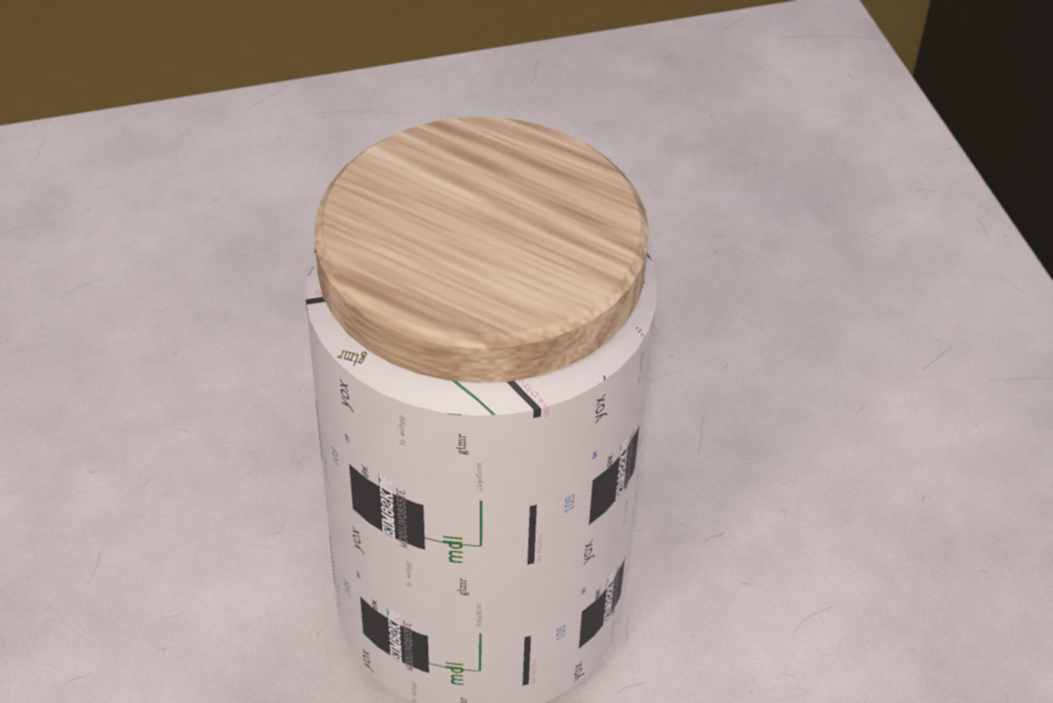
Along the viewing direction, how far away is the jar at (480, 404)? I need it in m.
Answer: 0.376
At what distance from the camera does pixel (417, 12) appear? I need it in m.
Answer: 2.020
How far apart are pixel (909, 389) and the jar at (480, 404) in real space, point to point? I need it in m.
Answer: 0.227
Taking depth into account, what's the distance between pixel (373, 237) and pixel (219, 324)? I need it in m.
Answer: 0.200
